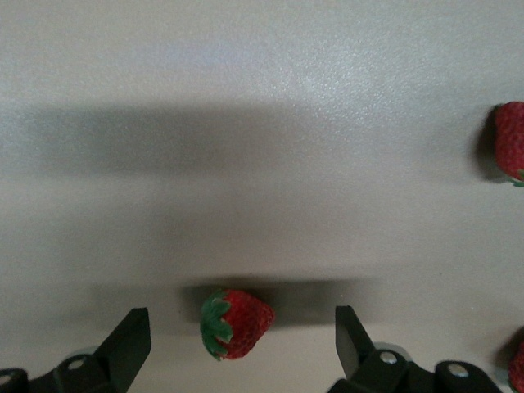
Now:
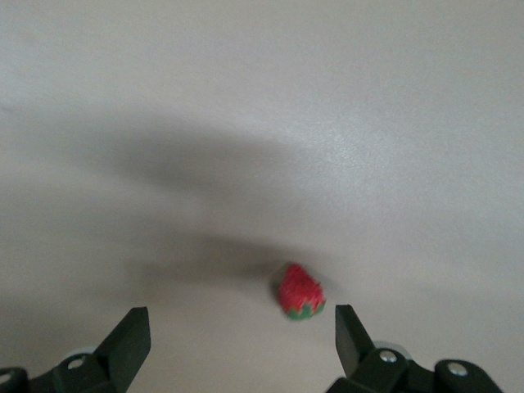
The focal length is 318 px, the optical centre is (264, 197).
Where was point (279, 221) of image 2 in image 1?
[474, 43]
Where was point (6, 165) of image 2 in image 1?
[29, 88]
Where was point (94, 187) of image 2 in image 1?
[169, 79]
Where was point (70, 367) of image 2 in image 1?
on the gripper
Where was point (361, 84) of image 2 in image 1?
out of view
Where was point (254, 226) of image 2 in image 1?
[434, 65]
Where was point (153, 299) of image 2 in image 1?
[303, 227]
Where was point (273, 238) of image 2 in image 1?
[467, 76]
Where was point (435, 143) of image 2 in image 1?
out of view
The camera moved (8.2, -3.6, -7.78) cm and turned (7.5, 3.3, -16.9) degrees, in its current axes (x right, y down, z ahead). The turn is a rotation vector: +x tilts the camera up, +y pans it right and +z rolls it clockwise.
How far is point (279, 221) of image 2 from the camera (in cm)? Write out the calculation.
In image 1: (474, 43)
Lens distortion: small
With the camera's turn undone = (474, 43) rotated by (-7.5, -3.3, 16.9) degrees = (468, 154)
Disparity in x = 468 − 279 = 189 px
Pixels from centre = 468 − 264 = 204 px
Depth = (focal length × move right − pixels from centre × move ahead) ÷ disparity = (318 × 8.2 − 204 × (-7.78)) ÷ 189 = (2607.6 − (-1587.12)) ÷ 189 = 4194.72 ÷ 189 = 22.2 cm
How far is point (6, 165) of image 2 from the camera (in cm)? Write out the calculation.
In image 1: (29, 88)
Lens distortion: small
With the camera's turn undone = (29, 88) rotated by (-7.5, -3.3, 16.9) degrees = (49, 64)
Disparity in y = 64 − 165 = -101 px
Pixels from centre = 64 − 197 = -133 px
Depth = (focal length × move down − pixels from centre × move ahead) ÷ disparity = (318 × (-3.6) − (-133) × (-7.78)) ÷ (-101) = (-1144.8 − 1034.74) ÷ (-101) = -2179.54 ÷ (-101) = 21.6 cm
